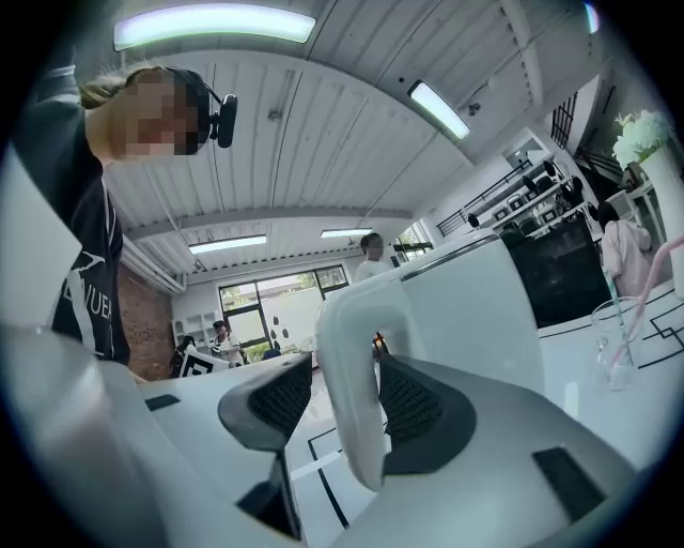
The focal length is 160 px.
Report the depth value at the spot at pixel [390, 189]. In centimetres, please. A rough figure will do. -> approx. 289 cm
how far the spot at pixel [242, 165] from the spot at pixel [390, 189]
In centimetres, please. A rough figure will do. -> approx. 256 cm
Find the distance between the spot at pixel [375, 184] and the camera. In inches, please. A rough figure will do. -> approx. 103 in
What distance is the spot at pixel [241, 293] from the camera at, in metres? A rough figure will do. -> approx. 3.75 m
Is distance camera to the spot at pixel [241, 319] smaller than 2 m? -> no
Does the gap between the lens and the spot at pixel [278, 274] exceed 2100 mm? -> yes
